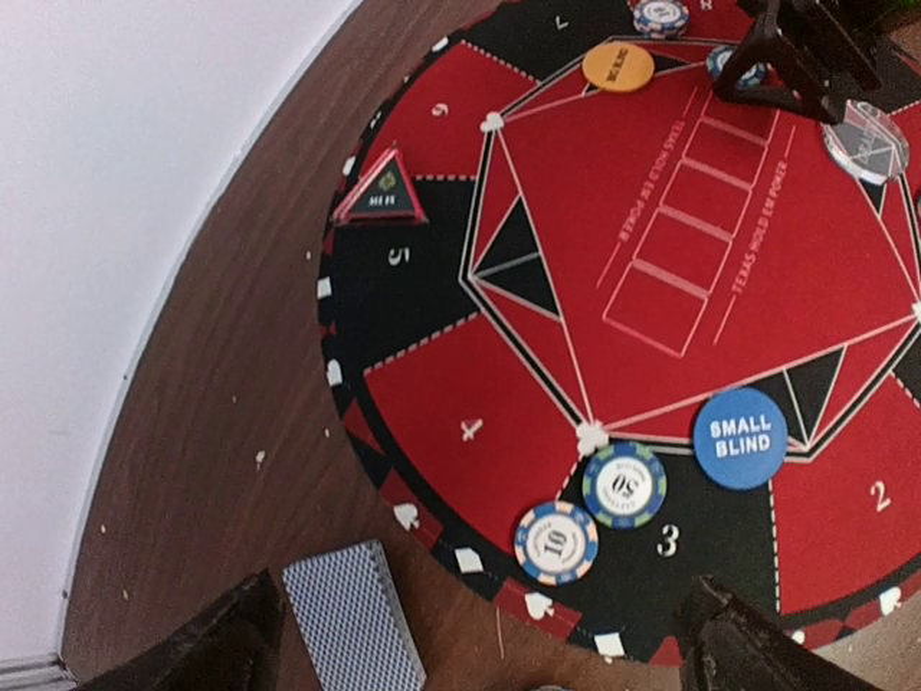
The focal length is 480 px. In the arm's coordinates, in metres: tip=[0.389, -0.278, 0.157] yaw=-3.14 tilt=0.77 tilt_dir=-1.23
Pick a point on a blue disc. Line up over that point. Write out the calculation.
Blue disc: pixel (740, 428)
Where the gripper would land: (565, 549)
Gap right in the image ≈ 0.087 m
Gap up in the image ≈ 0.053 m
Image right, in the arm's axes = (cos(yaw), sin(yaw)) = (cos(-3.14), sin(-3.14)) = (-1.000, -0.002)
Image up, in the arm's axes = (-sin(yaw), cos(yaw)) = (0.002, -1.000)
Move = gap right · image right + gap up · image up = 0.087 · (-1.000, -0.002) + 0.053 · (0.002, -1.000) = (-0.087, -0.053) m
Goal = tip + move = (0.389, -0.278) + (-0.087, -0.053) = (0.302, -0.331) m
Distance to move = √((-0.087)² + (-0.053)²) = 0.102 m
Lined up before moving (within 0.02 m)? 0.102 ≥ 0.02, so no
